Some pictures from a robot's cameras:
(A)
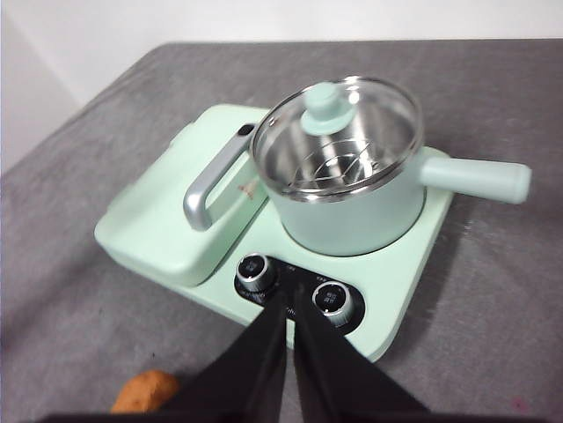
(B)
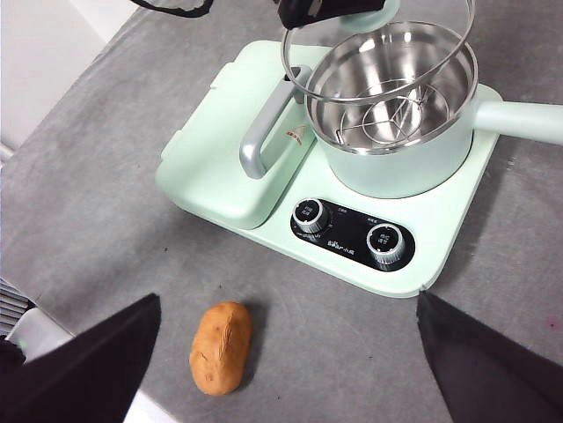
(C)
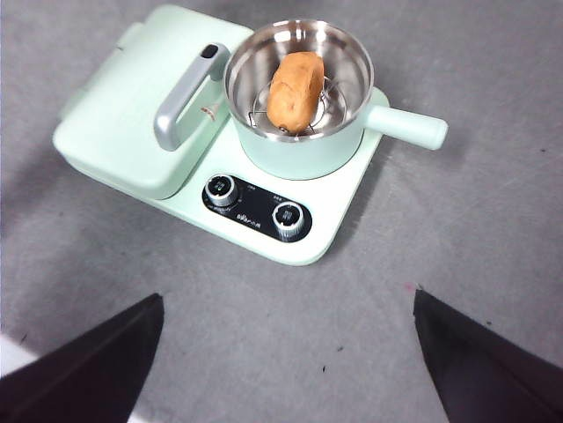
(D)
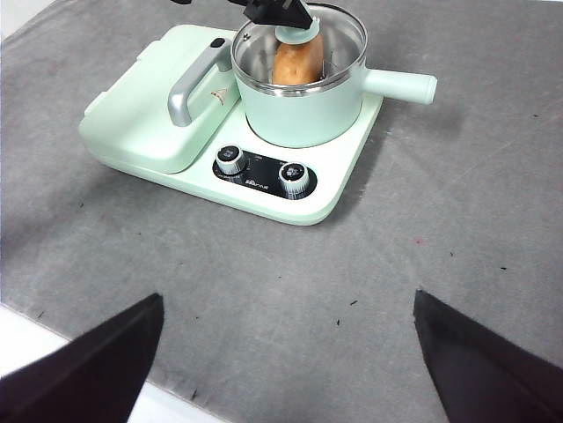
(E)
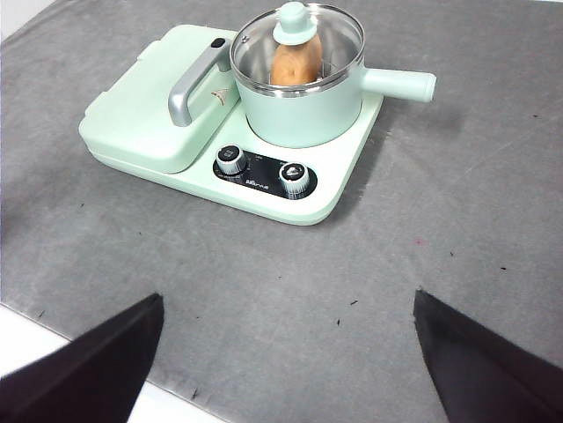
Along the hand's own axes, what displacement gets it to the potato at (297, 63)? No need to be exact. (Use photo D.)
Right: 0 inches; up: 3 inches; forward: 15 inches

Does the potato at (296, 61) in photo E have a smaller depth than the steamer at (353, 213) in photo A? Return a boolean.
False

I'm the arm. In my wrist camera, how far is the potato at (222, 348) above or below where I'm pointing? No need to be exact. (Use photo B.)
Down: 8 inches

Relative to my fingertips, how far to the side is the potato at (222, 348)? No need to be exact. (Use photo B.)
Left: 3 inches

